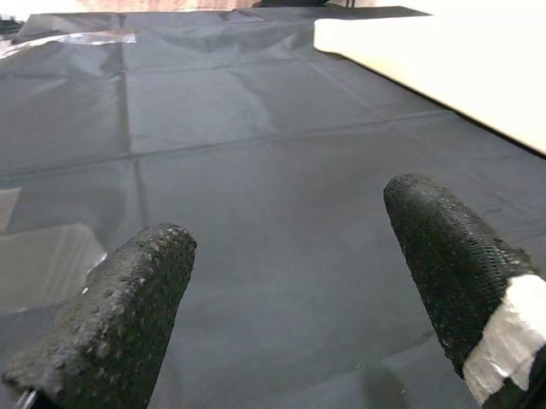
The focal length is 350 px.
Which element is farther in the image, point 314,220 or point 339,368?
point 314,220

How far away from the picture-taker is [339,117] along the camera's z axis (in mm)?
365

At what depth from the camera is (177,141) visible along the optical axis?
0.314m

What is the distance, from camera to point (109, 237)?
22.0 centimetres

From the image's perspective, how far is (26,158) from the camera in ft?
0.933

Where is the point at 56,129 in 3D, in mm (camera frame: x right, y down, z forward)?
(-208, -72, 324)

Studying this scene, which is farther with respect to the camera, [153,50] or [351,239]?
[153,50]

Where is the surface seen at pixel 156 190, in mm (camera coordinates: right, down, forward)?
(-90, -11, 259)

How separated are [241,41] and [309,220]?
1.363ft

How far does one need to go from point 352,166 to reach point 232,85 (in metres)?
0.205

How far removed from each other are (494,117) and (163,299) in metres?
0.381

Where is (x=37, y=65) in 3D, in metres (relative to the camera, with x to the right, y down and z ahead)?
(-0.303, -0.178, 0.434)

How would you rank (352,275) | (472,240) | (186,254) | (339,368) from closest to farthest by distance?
(472,240)
(186,254)
(339,368)
(352,275)

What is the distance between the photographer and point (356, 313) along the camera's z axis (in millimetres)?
183

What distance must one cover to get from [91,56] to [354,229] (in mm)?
441

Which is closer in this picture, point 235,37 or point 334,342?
point 334,342

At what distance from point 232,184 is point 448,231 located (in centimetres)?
20.8

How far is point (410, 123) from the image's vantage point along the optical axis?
0.363m

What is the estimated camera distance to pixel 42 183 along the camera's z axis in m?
0.259

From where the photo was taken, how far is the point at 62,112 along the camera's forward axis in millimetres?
349

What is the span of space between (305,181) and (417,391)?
0.164 m

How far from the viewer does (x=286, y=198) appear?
10.10 inches

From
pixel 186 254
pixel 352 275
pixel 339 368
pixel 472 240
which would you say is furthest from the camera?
pixel 352 275
